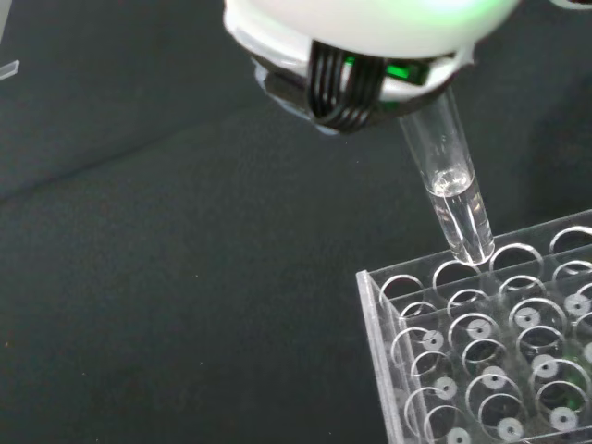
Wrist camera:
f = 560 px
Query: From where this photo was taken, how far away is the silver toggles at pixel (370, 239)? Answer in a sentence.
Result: The camera can't see the silver toggles from here.
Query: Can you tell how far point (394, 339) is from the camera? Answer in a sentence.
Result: It's roughly 24.9 centimetres from the lens.
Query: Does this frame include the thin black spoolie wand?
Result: Nope
